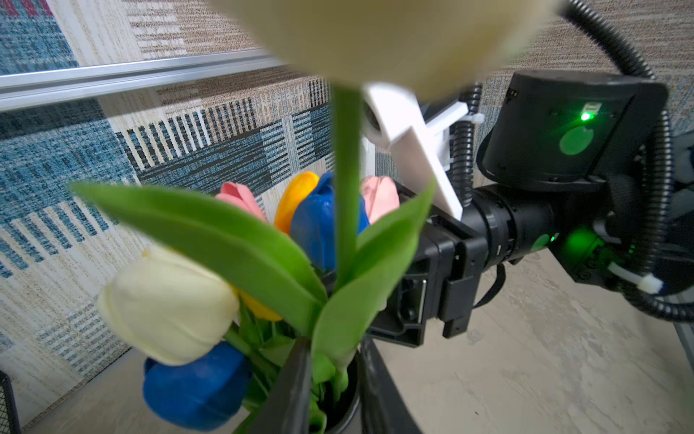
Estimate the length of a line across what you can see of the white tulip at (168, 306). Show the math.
True size ≈ 4.3 cm
Opposite edges: (117, 274), (220, 339)
Size in pixels = √((220 − 117)² + (339 − 274)²) = 122 px
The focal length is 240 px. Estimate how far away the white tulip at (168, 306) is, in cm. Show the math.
Distance from the camera = focal length × true size / size in pixels = 240 × 4.3 / 122 = 8.5 cm
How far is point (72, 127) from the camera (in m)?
0.321
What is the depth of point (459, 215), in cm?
14.2
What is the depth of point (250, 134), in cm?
54.2
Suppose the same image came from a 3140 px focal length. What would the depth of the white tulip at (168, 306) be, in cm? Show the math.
Distance from the camera = focal length × true size / size in pixels = 3140 × 4.3 / 122 = 110.7 cm
